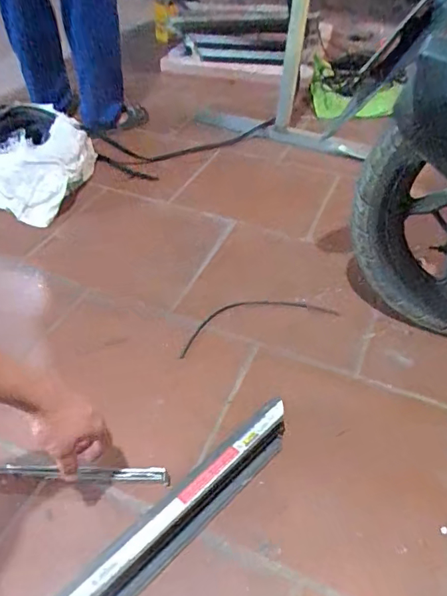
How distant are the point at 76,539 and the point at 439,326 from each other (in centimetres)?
80.4

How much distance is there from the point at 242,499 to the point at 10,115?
1.349 meters

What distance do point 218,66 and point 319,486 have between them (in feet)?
6.843

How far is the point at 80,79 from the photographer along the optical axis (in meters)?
1.657

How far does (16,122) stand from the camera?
4.907ft

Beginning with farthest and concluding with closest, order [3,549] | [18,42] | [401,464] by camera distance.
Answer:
1. [18,42]
2. [401,464]
3. [3,549]

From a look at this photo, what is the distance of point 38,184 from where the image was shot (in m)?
1.258

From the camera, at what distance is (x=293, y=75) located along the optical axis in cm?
164.5

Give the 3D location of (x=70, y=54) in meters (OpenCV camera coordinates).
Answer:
(-0.468, -0.744, 1.509)

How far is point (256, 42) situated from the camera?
96.28 inches

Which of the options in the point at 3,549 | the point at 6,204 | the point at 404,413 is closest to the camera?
the point at 3,549

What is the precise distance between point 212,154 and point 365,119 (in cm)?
68.1

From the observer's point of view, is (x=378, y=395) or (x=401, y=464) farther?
(x=378, y=395)

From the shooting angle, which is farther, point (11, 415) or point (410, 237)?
point (410, 237)

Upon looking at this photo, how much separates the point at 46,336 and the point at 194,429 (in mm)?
384

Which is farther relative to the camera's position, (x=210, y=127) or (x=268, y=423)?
(x=210, y=127)

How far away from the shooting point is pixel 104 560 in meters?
0.577

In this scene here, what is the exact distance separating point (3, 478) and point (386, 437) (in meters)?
0.629

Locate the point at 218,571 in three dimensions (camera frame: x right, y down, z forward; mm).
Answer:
(-6, 376, 644)

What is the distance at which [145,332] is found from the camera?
3.347 feet

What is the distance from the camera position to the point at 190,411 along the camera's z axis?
33.73 inches

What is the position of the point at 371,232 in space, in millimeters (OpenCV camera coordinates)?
(302, -132, 1017)

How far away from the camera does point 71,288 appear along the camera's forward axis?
100.6 centimetres
